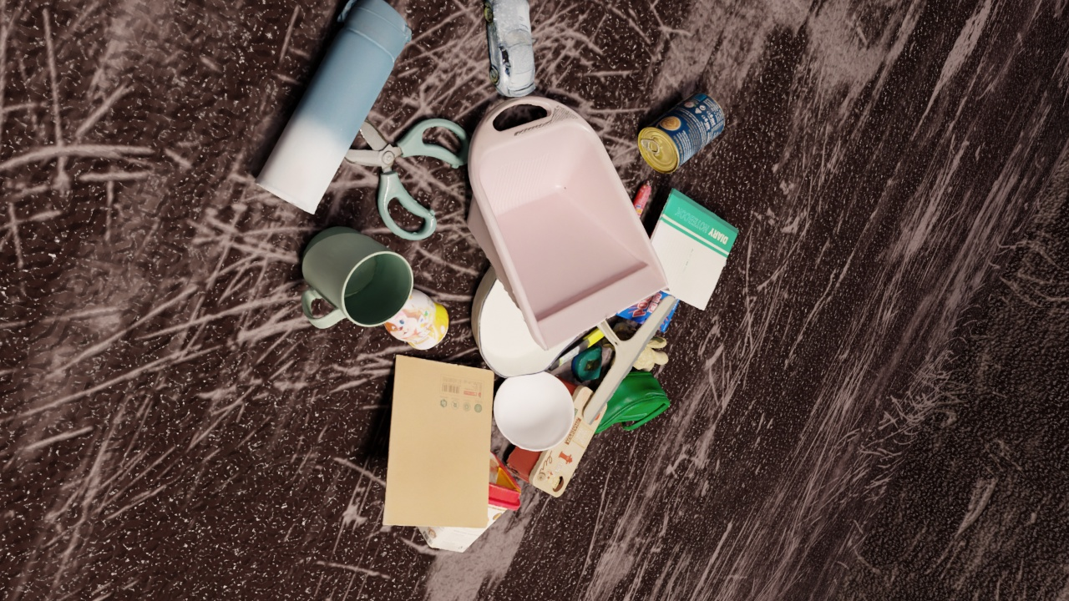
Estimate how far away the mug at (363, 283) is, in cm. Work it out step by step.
Edge pixels: (302, 276), (413, 276)
Real size ≈ 11.8 cm
Apparent size = 413 − 302 = 111 px
Focal length ≈ 770 px
Distance from the camera = focal length × real size ÷ apparent size = 770 × 11.8 ÷ 111 = 81.9 cm
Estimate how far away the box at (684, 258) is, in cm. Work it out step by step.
Edge pixels: (651, 237), (720, 274)
Real size ≈ 13.0 cm
Apparent size = √((720 − 651)² + (274 − 237)²) = 78 px
Distance from the camera = focal length × real size ÷ apparent size = 770 × 13.0 ÷ 78 = 128.3 cm
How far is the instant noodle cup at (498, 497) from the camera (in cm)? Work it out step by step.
Edge pixels: (508, 470), (431, 548)
Real size ≈ 15.4 cm
Apparent size = √((508 − 431)² + (548 − 470)²) = 110 px
Distance from the camera = focal length × real size ÷ apparent size = 770 × 15.4 ÷ 110 = 107.8 cm
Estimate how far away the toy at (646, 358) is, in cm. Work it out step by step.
Edge pixels: (603, 340), (662, 367)
Real size ≈ 10.7 cm
Apparent size = √((662 − 603)² + (367 − 340)²) = 65 px
Distance from the camera = focal length × real size ÷ apparent size = 770 × 10.7 ÷ 65 = 126.8 cm
